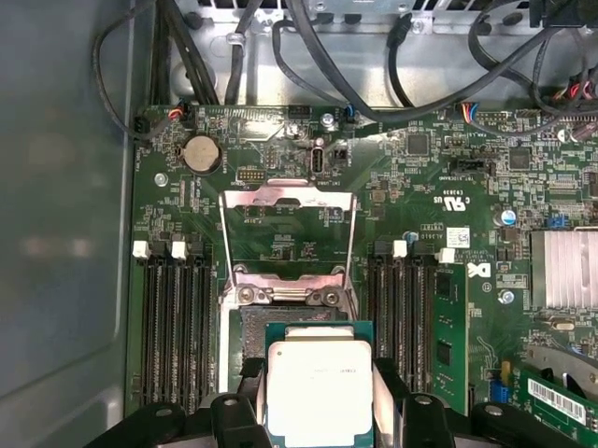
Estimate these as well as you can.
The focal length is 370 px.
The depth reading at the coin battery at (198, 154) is 20.6 centimeters.
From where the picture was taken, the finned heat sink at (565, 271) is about 19.1 centimeters away.
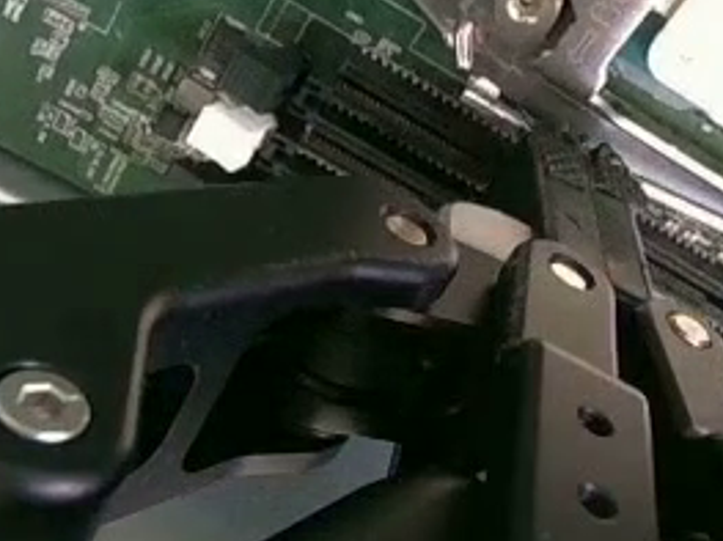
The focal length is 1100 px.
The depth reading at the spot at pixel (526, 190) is 14.2 centimeters.
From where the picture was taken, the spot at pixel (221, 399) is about 10.7 centimeters away.
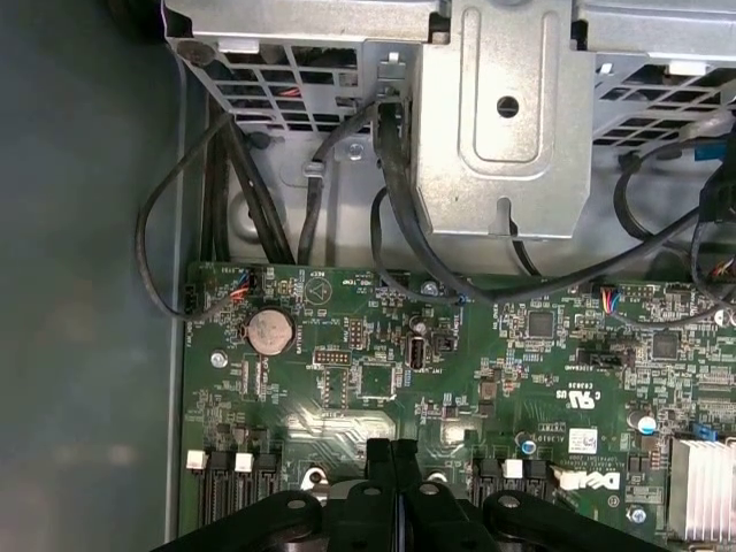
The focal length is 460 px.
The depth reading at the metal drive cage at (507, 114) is 12.6 centimeters.
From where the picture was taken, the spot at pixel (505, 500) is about 10.7 centimeters away.
